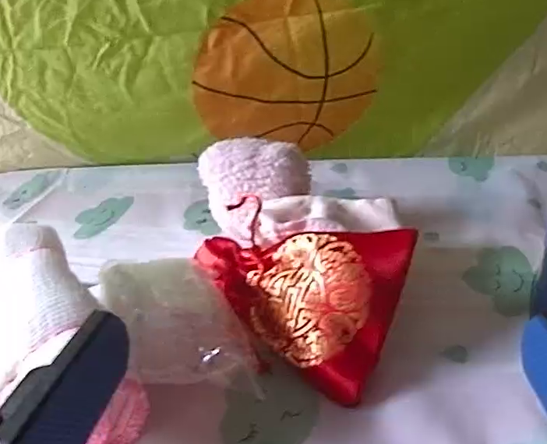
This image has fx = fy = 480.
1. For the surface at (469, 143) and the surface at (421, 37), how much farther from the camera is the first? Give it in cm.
Approximately 6.5 centimetres
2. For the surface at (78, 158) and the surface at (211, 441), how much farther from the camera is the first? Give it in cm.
Approximately 25.5 centimetres
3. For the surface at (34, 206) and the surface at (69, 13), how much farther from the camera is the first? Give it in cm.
Approximately 6.7 centimetres
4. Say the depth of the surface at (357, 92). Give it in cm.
Approximately 36.2 centimetres
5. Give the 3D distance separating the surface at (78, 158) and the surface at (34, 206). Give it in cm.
Approximately 6.9 centimetres
